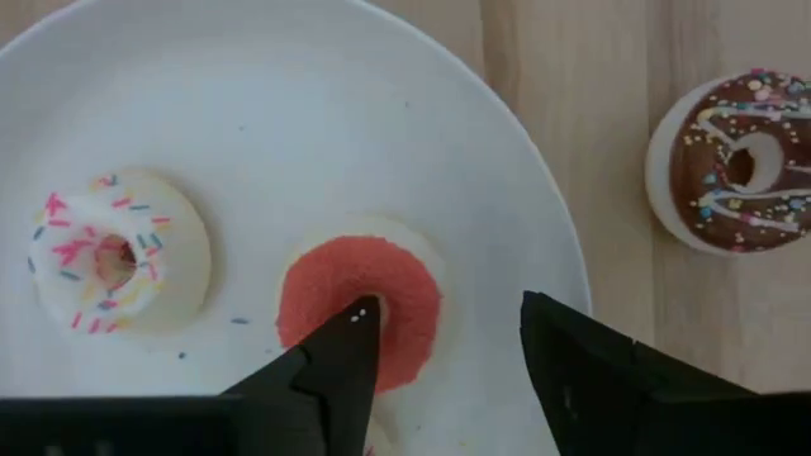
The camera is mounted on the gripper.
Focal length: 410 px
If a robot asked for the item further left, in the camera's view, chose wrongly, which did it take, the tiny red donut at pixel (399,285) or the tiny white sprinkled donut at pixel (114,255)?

The tiny red donut

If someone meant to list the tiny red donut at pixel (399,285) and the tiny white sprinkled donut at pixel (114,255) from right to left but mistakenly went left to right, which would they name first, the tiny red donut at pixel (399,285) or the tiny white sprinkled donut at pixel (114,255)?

The tiny white sprinkled donut

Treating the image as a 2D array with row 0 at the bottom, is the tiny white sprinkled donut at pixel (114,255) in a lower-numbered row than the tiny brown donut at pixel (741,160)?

Yes

